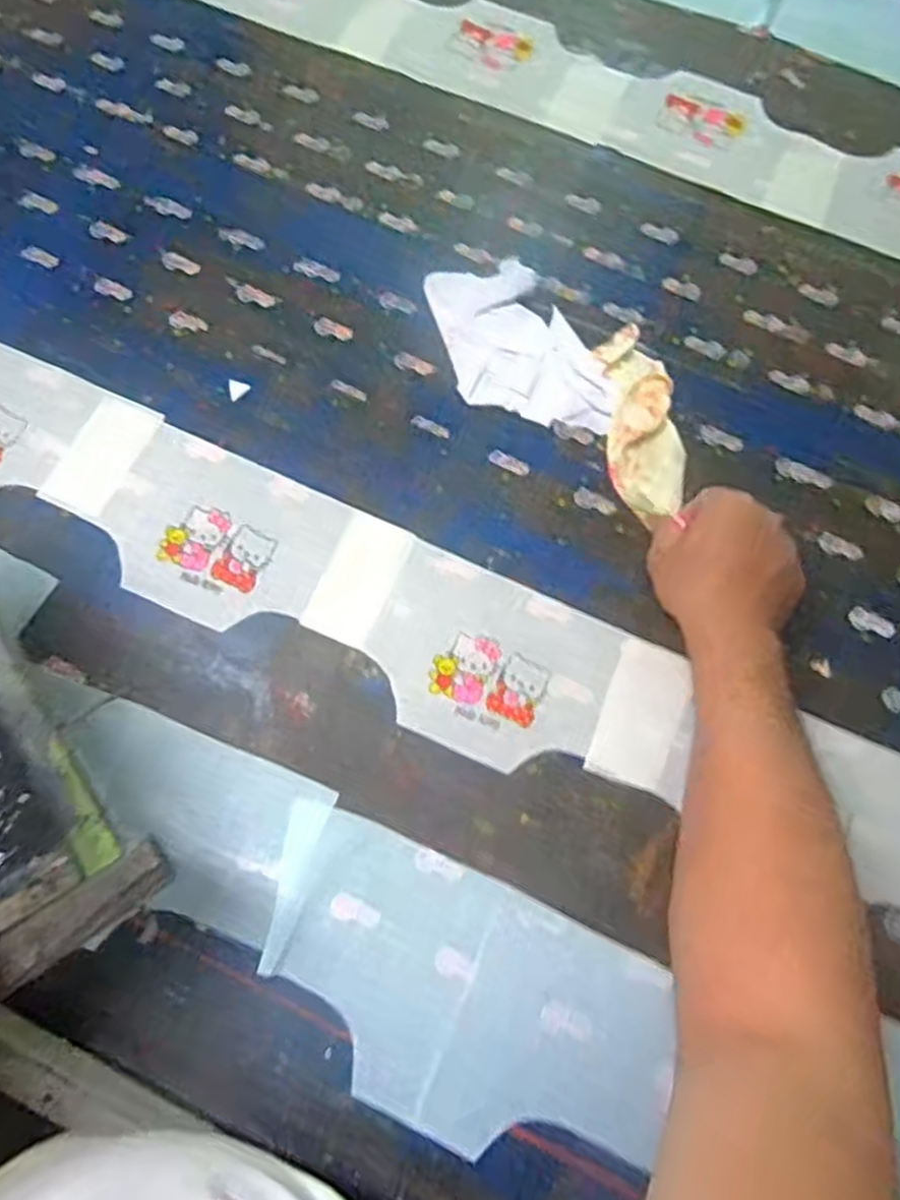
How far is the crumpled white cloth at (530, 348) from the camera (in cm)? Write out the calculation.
Endpoints: (424, 279), (605, 434)
True size: about 20.3 cm
Size in the image = sqrt((605 - 424)^2 + (434 - 279)^2) = 238 px
Focal length: about 770 px
Depth = focal length * true size / size in the image = 770 * 20.3 / 238 = 65.7 cm
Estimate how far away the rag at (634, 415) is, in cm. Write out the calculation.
Endpoints: (629, 325), (653, 529)
True size: about 17.0 cm
Size in the image = sqrt((653 - 629)^2 + (529 - 325)^2) = 205 px
Depth = focal length * true size / size in the image = 770 * 17.0 / 205 = 63.9 cm
